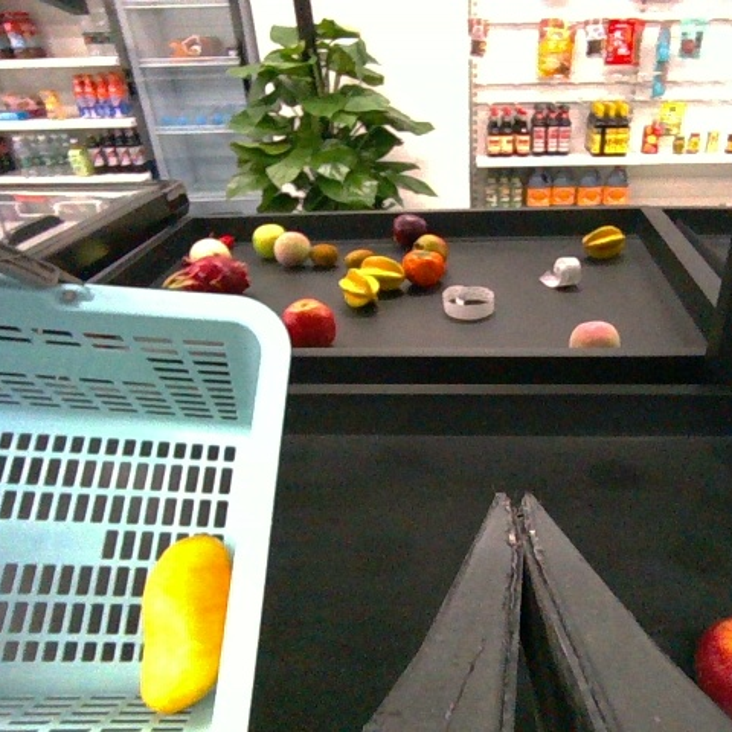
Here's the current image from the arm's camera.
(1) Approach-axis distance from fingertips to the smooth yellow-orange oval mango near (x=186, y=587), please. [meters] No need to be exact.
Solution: 0.20
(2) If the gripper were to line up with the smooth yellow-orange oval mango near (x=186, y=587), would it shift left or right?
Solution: left
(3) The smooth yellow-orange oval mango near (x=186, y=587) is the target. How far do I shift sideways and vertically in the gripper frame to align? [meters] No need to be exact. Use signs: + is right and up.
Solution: (-0.19, -0.26)
